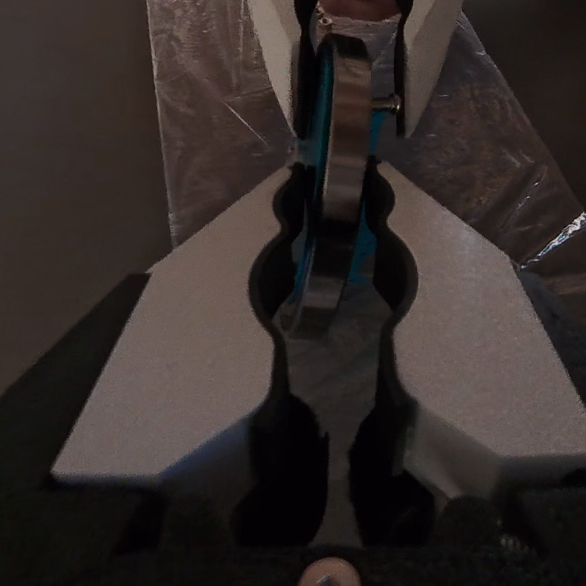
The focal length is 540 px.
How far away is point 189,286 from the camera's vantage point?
9.5 centimetres

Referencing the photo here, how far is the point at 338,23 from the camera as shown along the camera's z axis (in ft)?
0.90

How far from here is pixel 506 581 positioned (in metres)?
0.05

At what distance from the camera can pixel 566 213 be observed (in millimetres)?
224

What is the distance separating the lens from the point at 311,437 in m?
0.18

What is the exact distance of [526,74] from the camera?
264mm

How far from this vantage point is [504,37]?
27.8 centimetres

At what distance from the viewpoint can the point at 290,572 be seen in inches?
2.19

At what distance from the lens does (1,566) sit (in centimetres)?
6.3
